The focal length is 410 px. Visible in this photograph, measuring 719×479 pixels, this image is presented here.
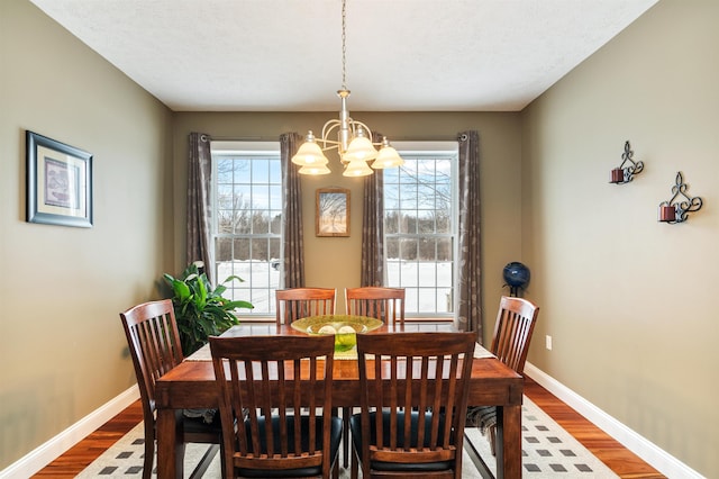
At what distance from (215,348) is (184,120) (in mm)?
3583

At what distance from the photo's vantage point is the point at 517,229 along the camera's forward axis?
14.4 feet

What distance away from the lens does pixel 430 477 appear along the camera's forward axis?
1628 mm

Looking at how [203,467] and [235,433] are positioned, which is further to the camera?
[203,467]

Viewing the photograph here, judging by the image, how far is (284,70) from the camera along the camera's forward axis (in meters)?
3.33

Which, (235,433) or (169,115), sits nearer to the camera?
(235,433)

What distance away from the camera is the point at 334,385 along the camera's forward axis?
5.64ft

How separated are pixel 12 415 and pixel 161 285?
186 cm

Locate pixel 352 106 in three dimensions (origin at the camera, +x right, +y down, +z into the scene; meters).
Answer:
(-0.07, -1.36, 4.17)

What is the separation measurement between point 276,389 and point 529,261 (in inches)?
130

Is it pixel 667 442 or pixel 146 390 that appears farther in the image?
pixel 667 442

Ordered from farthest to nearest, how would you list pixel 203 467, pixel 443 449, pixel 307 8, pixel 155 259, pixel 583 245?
1. pixel 155 259
2. pixel 583 245
3. pixel 307 8
4. pixel 203 467
5. pixel 443 449

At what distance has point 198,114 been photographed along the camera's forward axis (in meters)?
4.34

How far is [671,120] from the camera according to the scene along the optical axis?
236 cm

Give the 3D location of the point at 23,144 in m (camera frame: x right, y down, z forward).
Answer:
(-1.95, -0.55, 2.37)

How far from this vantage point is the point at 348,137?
91.4 inches

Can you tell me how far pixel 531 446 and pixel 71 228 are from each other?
11.2ft

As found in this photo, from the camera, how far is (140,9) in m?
2.48

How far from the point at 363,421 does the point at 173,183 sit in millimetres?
3598

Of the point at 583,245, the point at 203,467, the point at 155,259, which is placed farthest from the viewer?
the point at 155,259

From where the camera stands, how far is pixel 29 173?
2.39 metres

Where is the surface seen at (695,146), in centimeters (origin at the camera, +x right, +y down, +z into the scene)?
(181, -50, 220)

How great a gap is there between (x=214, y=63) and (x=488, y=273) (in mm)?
3277
